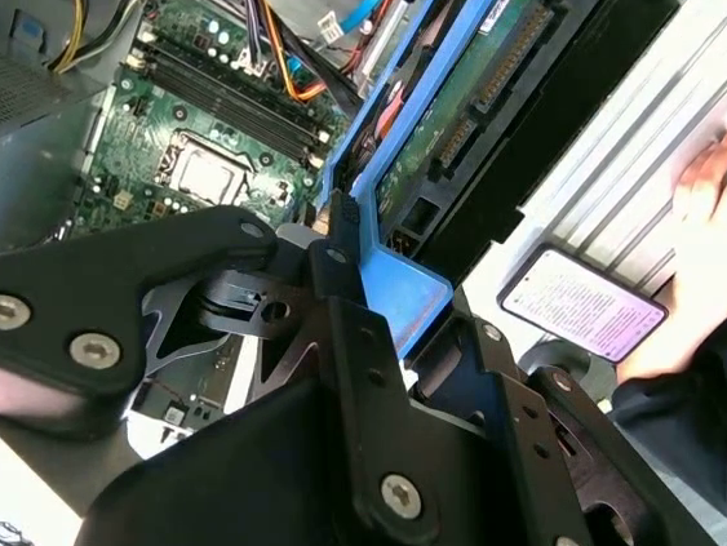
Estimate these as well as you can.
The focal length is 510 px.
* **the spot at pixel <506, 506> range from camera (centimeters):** 7.6
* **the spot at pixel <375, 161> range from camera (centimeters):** 16.4
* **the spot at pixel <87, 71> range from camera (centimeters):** 39.1
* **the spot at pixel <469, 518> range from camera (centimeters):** 7.3
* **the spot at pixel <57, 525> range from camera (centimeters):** 5.9
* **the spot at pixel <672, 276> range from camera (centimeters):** 51.1
